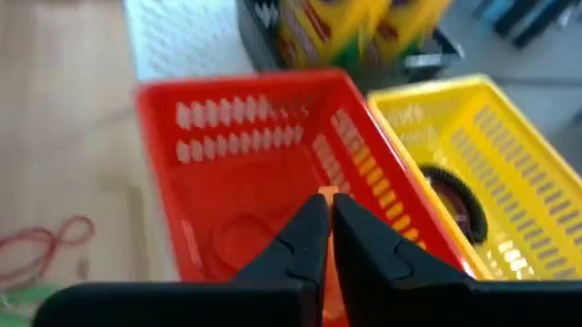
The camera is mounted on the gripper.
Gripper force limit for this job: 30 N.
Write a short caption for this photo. Gripper over colorful plastic baskets
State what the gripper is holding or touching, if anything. The gripper seems to have a small orange object between its fingers.
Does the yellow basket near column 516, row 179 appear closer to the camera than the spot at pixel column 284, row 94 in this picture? No.
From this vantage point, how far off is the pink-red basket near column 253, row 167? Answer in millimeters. 206 mm.
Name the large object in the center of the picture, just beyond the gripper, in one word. Basket
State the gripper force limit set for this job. The gripper force limit is 30 N.
